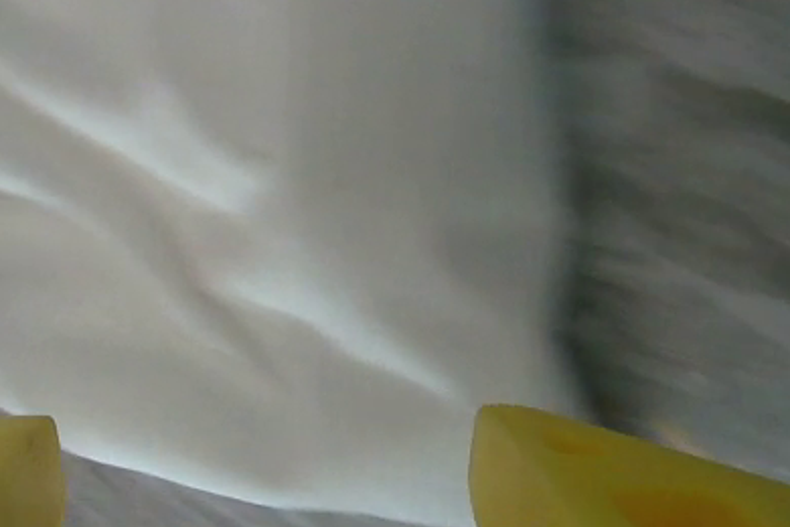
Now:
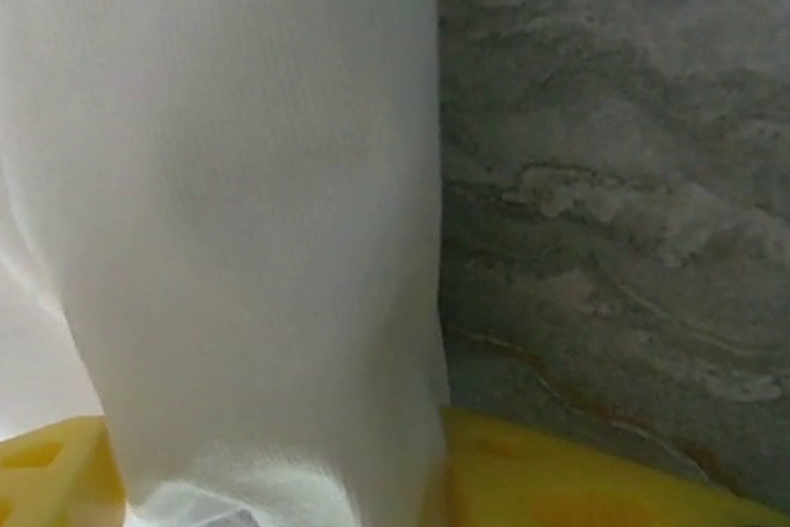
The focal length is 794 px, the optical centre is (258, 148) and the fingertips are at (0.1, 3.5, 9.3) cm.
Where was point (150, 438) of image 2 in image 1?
[309, 454]
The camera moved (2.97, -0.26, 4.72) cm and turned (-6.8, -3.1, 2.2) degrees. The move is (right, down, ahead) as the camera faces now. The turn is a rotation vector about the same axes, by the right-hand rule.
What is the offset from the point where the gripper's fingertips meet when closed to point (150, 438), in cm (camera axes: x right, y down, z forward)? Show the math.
Match in image 1: (309, 454)
Lens distortion: small
With the camera's turn undone = (309, 454) rotated by (6.8, 3.1, -2.2) degrees = (359, 348)
Shift in x = 359 − 150 = 209 px
Pixels from centre = 359 − 258 = 101 px
Depth = (focal length × move right − pixels from centre × move ahead) ÷ shift = (794 × 2.97 − 101 × 4.72) ÷ 209 = (2358.18 − 476.72) ÷ 209 = 1881.46 ÷ 209 = 9.0 cm
Right of the camera = (x − centre x) × depth ÷ focal length = (150 − 258) × 9.0 ÷ 794 = -1.2 cm
Down from the camera = (y − centre y) × depth ÷ focal length = (438 − 148) × 9.0 ÷ 794 = 3.3 cm
Offset = (right, down, depth) − fingertips = (-1.2, 3.3, 9.0) − (0.1, 3.5, 9.3) = (-1.3, -0.2, -0.3) cm
If I closed now, would that point be between the fingertips? yes
